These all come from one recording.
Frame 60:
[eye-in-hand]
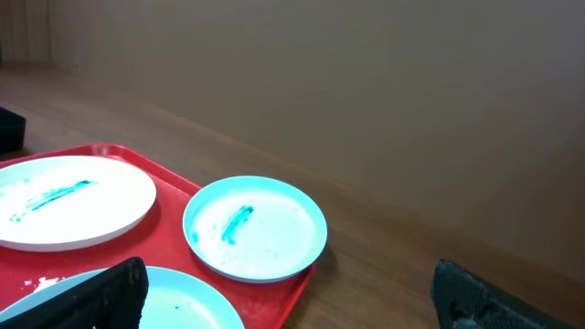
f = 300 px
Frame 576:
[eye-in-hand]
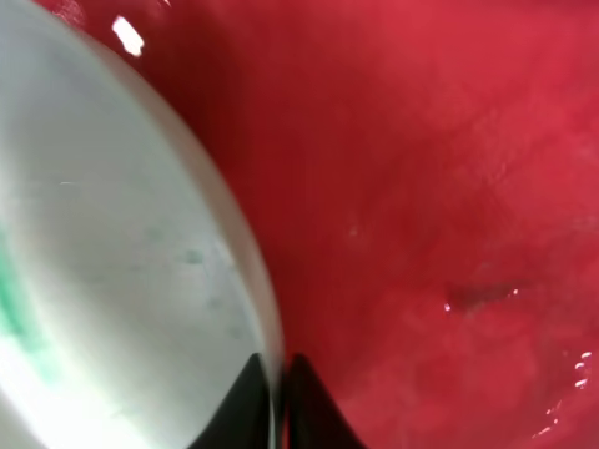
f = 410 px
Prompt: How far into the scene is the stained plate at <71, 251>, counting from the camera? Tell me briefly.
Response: Around 5.6 inches.

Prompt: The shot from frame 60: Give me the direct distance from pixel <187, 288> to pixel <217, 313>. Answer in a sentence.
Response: That's roughly 1.6 inches.

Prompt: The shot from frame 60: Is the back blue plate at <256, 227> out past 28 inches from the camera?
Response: nope

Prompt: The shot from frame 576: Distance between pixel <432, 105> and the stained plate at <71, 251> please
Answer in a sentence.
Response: My estimate is 5.1 inches.

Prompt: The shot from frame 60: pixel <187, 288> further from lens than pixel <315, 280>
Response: nope

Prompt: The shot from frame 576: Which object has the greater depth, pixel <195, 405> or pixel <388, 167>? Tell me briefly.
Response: Farther: pixel <195, 405>

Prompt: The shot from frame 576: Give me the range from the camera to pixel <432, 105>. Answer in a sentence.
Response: I'd estimate 4.4 inches.

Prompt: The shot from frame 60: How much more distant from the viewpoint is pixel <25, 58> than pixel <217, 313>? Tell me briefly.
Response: Looks like 21.5 inches.

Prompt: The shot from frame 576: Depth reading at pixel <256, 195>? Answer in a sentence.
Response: Pixel <256, 195> sits about 5.1 inches away.

